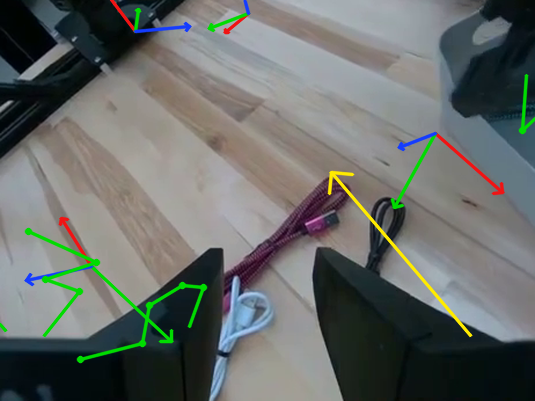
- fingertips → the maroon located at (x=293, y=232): 22.2 cm
